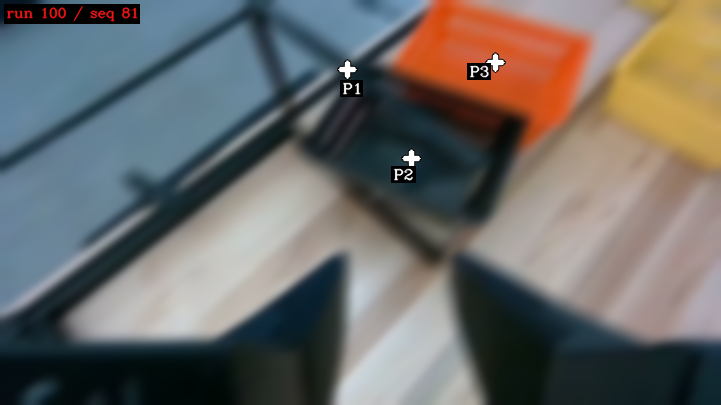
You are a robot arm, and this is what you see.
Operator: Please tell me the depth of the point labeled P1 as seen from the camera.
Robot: The distance between the lens and the point labeled P1 is 217 millimeters.
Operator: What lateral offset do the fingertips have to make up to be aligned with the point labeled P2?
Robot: The side offset from the fingertips to the point labeled P2 works out to 35 millimeters right.
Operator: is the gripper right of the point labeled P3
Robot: no
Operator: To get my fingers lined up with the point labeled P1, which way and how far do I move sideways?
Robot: Relative to the jaws, the side-to-side position of the point labeled P1 is 20 millimeters left.
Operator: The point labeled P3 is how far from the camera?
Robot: From the lens, the point labeled P3 is about 392 millimeters away.
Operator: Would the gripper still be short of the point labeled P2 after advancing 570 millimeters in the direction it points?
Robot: no
